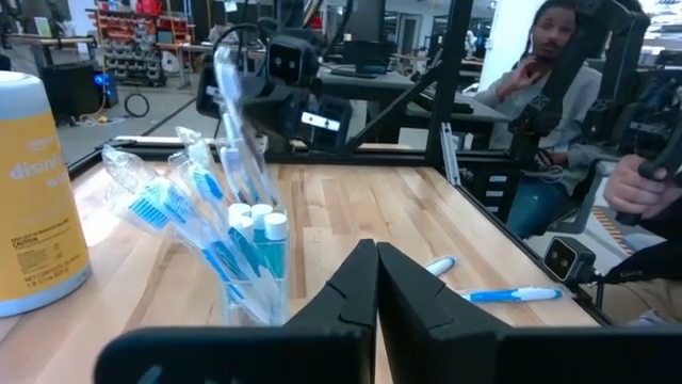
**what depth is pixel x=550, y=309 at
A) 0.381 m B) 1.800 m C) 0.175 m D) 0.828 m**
A)

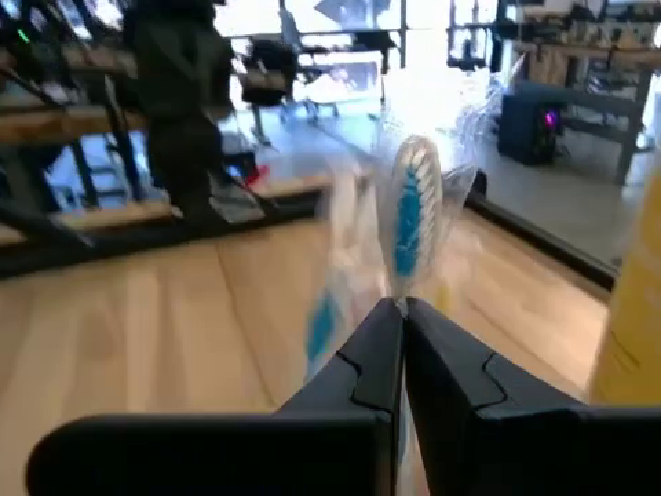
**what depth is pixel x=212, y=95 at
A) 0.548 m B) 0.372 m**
B)

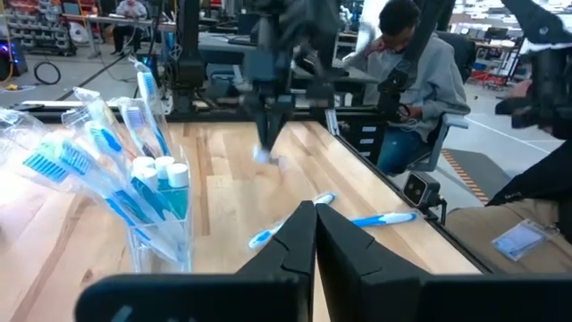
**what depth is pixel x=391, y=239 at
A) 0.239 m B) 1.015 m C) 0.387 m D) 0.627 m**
C)

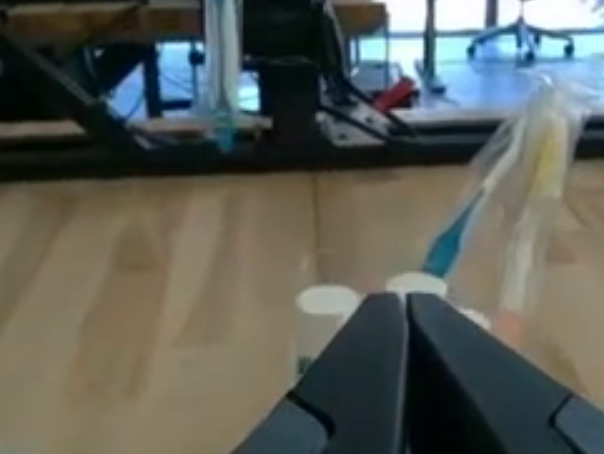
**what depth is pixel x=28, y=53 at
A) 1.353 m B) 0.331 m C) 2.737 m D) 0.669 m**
D)

